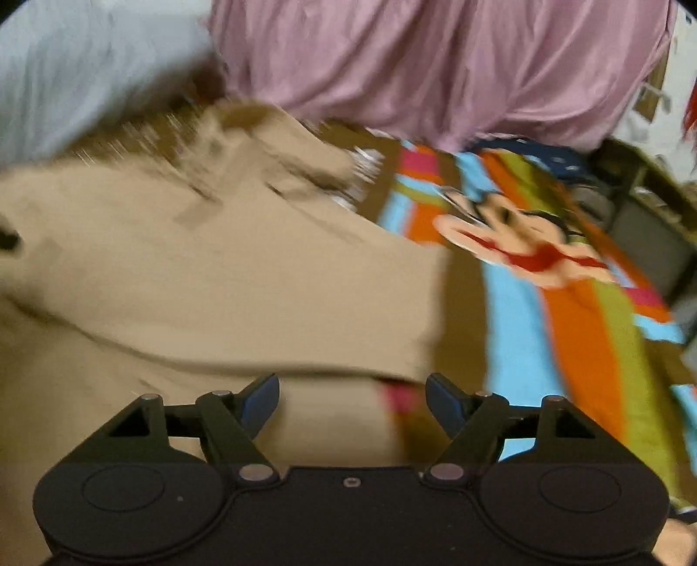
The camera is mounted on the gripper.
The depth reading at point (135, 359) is 18.0 centimetres.
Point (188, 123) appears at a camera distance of 61.9 centimetres.
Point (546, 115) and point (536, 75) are 16.1 centimetres apart.
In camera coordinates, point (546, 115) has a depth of 90.3 centimetres.
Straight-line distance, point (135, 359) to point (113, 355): 1.8 centimetres.
